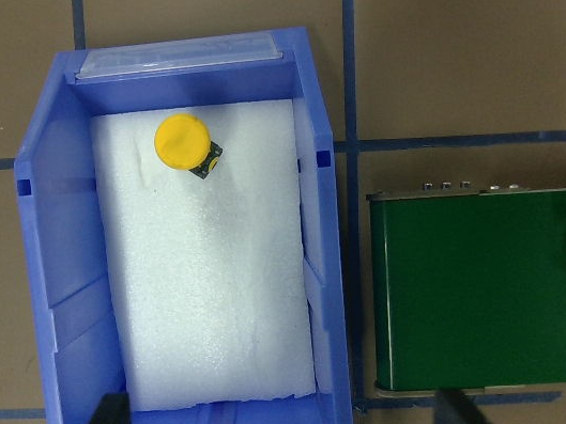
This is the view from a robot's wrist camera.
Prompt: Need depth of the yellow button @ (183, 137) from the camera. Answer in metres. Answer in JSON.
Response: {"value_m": 0.336}

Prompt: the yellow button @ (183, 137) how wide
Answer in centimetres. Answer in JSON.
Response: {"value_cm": 3.8}

